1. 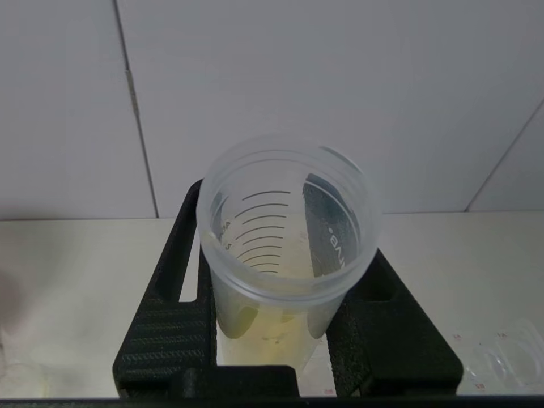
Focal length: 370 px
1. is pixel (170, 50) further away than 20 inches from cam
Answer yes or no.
No.
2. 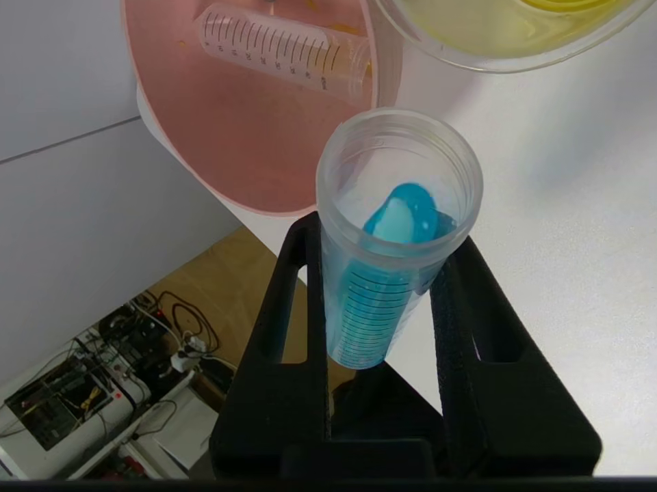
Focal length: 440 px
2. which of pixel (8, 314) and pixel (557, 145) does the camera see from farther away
Pixel (8, 314).
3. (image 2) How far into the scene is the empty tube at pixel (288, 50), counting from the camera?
8.4 inches.
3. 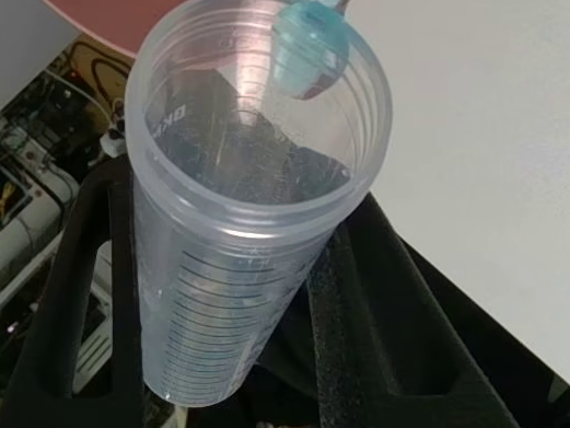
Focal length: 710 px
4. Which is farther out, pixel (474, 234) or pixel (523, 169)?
Pixel (474, 234).
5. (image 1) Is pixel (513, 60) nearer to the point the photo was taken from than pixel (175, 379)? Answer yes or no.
No.
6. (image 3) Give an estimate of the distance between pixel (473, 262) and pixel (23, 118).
99.8 inches.
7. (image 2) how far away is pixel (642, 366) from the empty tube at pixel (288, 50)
10.0 inches.
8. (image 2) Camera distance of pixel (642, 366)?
9.4 inches.
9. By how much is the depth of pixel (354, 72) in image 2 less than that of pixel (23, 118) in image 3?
95.0 inches.
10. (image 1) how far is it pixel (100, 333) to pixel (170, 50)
10.9 inches.
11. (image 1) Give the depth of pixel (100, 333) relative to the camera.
13.6 inches.
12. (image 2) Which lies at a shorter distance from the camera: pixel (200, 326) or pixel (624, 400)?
Pixel (624, 400).
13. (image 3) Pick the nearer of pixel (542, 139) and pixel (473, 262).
Pixel (542, 139).
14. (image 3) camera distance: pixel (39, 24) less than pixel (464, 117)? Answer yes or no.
No.
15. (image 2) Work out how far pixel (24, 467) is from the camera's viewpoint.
83.1 inches.
